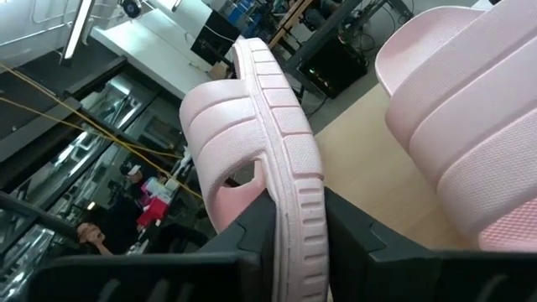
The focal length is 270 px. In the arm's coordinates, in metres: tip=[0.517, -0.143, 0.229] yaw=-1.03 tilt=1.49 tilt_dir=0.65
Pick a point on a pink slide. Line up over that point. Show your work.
Pink slide: pixel (245, 124)
Spot straight below the gripper: (300, 197)
Error right in the picture ≈ 0.010 m, ignoring height (the point only appears left of the landing spot because of the viewpoint)
Error up in the picture ≈ 0.005 m
Picture right, in the arm's axes = (cos(yaw), sin(yaw)) = (cos(-1.03), sin(-1.03)) = (0.515, -0.857)
Picture up, in the arm's axes = (-sin(yaw), cos(yaw)) = (0.857, 0.515)
Move = error right × picture right + error up × picture up = 0.010 × (0.515, -0.857) + 0.005 × (0.857, 0.515) = (0.009, -0.006) m
Target = tip + move = (0.517, -0.143) + (0.009, -0.006) = (0.526, -0.149) m
Distance to move = √(0.009² + (-0.006)²) = 0.011 m
Lined up before the move (within 0.02 m)? 0.011 < 0.02, so yes
